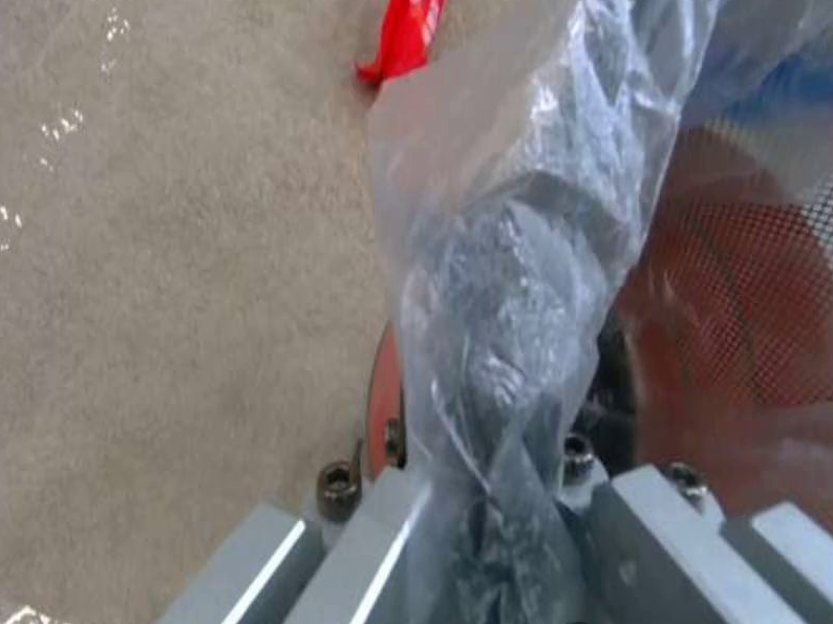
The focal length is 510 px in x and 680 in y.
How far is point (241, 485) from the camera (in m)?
0.365
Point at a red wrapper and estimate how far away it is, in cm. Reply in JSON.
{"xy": [412, 17], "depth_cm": 46.1}
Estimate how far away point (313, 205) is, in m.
0.430
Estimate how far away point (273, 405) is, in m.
0.385
